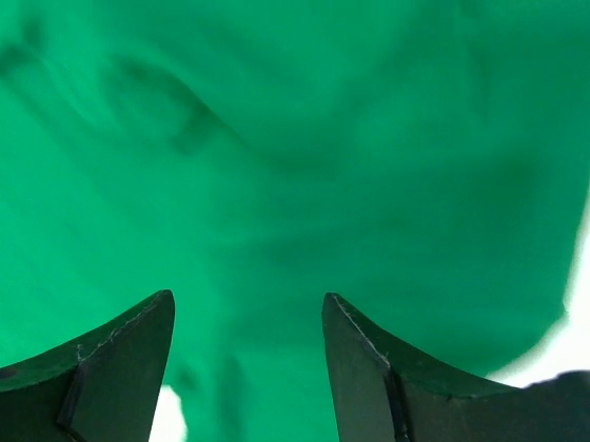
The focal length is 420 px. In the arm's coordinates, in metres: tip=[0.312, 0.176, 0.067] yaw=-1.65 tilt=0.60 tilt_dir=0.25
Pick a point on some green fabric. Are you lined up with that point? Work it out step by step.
Green fabric: at (254, 158)
Spot straight below the gripper: (274, 258)
Error right in the image ~ -0.009 m
Error up in the image ~ 0.047 m
Image right, in the arm's axes = (cos(yaw), sin(yaw)) = (cos(-1.65), sin(-1.65)) = (-0.079, -0.997)
Image up, in the arm's axes = (-sin(yaw), cos(yaw)) = (0.997, -0.079)
Move = error right * image right + error up * image up = -0.009 * (-0.079, -0.997) + 0.047 * (0.997, -0.079) = (0.048, 0.005) m
New position = tip + move = (0.312, 0.176) + (0.048, 0.005) = (0.360, 0.181) m
Distance to move = sqrt(0.048**2 + 0.005**2) = 0.048 m
Lined up (within 0.02 m)? 0.048 >= 0.02, so no
